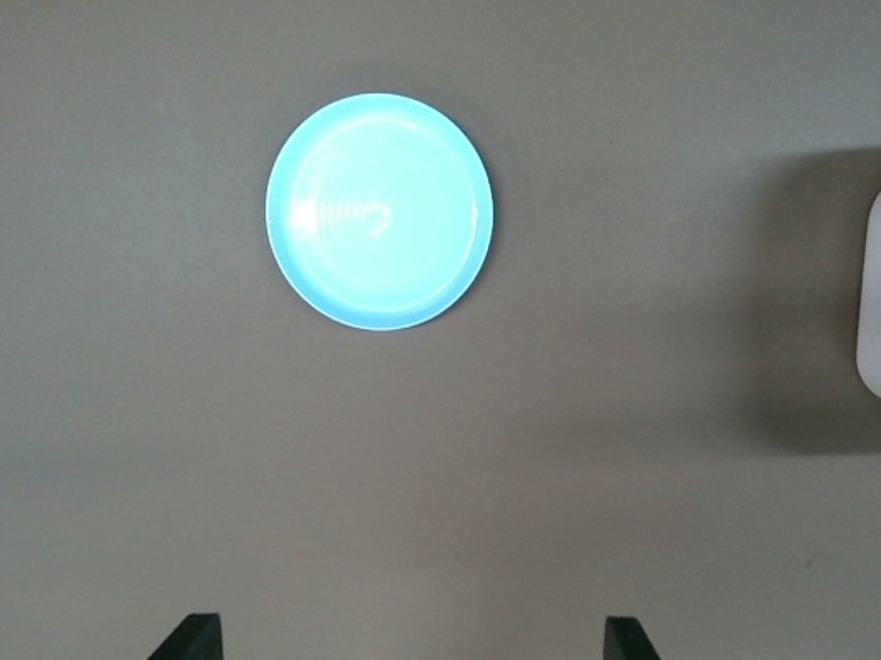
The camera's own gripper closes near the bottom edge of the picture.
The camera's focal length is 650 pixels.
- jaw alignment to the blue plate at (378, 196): 2.0 inches left, 8.0 inches up
